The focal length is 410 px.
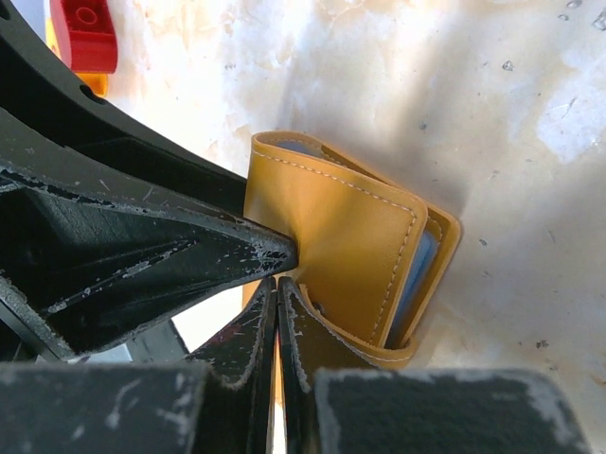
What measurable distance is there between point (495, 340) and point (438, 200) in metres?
0.04

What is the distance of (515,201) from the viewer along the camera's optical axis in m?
0.10

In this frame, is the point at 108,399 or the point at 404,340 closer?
the point at 108,399

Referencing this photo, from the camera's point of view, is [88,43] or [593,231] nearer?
[593,231]

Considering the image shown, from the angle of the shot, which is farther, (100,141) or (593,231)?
(100,141)

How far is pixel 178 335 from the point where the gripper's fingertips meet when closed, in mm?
189

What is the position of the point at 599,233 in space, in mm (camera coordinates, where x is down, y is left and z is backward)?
(1, -64, -89)

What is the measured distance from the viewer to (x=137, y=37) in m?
0.26

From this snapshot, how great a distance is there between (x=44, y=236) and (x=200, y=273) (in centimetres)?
4.7

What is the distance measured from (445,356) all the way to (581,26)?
9.1 cm

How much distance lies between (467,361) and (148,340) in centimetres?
30.3

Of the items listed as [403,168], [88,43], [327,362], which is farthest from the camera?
[88,43]

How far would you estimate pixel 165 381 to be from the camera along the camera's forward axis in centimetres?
3.2

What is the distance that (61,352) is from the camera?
124 mm

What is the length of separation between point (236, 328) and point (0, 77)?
10.0 centimetres

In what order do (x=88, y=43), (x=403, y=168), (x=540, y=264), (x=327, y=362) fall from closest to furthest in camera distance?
(x=327, y=362)
(x=540, y=264)
(x=403, y=168)
(x=88, y=43)

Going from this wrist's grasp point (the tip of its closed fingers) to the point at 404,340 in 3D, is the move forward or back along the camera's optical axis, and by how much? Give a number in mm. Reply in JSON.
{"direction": "back", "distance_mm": 21}

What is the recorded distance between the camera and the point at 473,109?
10.5 cm

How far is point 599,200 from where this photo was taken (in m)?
0.09

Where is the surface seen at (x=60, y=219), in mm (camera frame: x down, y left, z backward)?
(-2, 67, -110)

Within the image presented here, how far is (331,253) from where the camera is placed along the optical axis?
0.418ft

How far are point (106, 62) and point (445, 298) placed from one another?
0.30 meters

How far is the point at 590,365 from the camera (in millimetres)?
95

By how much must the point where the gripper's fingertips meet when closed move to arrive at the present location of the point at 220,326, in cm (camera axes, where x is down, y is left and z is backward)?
(3.9, 4.2, -9.7)

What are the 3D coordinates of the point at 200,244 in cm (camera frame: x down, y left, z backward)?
(0.6, 3.2, -12.9)

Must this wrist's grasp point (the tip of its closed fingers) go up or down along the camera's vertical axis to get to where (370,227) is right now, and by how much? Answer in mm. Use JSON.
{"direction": "up", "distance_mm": 21}

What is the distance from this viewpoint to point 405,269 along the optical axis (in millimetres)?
110
